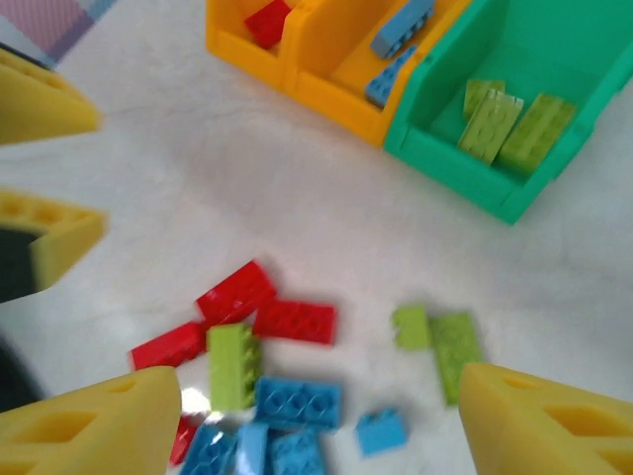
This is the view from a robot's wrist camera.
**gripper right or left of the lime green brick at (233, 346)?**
Right

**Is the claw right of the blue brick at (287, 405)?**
Yes

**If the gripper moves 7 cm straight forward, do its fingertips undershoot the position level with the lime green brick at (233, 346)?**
Yes

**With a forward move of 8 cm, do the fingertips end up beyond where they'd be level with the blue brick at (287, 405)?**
No

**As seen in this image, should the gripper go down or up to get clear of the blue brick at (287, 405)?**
Up

